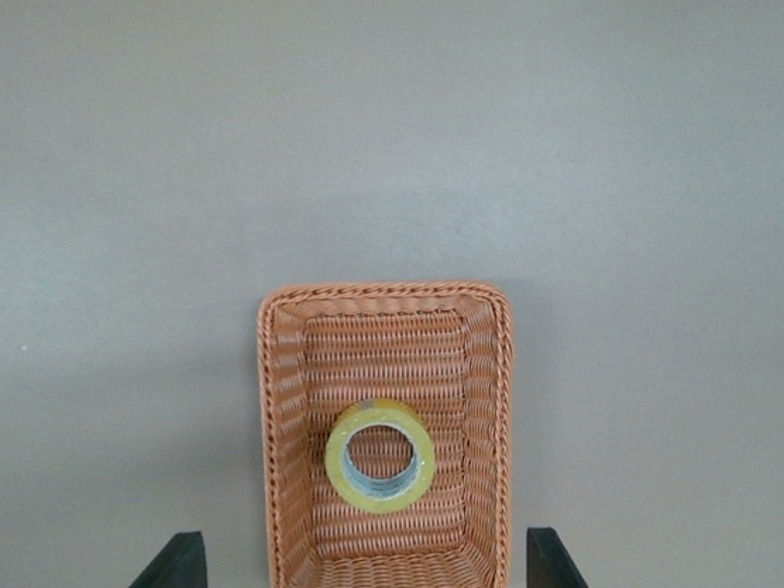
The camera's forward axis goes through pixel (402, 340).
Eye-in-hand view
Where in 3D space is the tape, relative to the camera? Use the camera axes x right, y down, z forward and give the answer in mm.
[-28, 158, 563]
